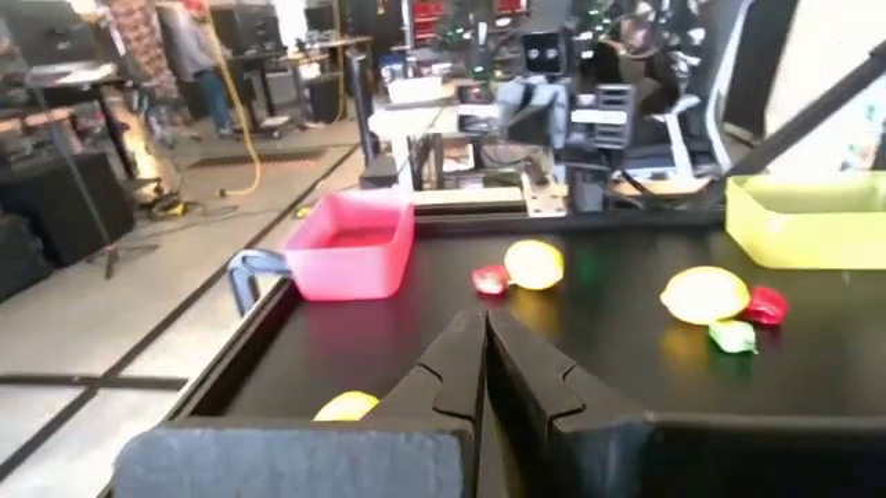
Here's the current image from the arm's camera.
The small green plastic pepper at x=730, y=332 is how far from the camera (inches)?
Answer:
Roughly 14.7 in
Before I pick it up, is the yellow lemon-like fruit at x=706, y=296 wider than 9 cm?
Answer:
No
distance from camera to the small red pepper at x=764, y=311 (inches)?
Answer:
Roughly 15.5 in
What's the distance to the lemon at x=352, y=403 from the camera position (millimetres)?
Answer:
Roughly 302 mm
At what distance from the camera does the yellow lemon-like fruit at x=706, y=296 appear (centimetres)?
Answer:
Roughly 39.6 cm
